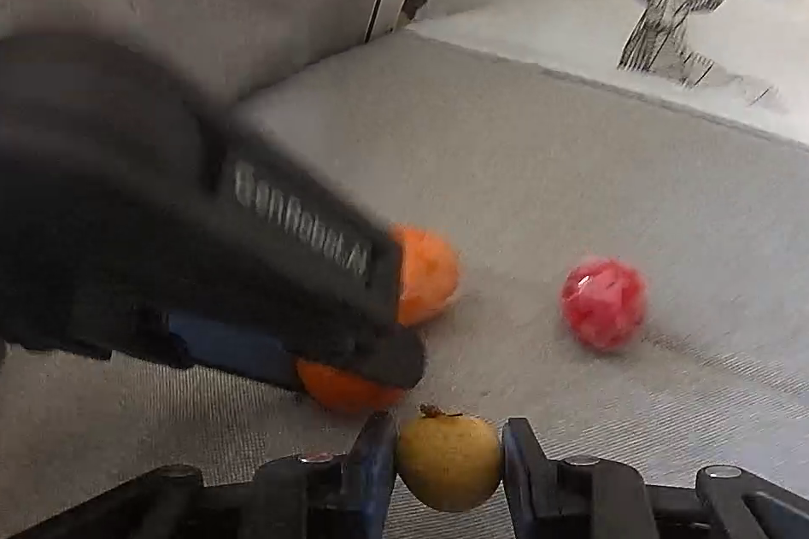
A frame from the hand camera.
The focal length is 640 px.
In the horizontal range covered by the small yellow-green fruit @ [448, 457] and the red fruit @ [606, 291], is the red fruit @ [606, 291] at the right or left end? Right.
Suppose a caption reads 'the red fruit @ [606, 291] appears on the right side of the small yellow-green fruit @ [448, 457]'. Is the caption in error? No.
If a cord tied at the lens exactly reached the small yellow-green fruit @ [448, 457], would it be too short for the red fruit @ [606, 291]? Yes.
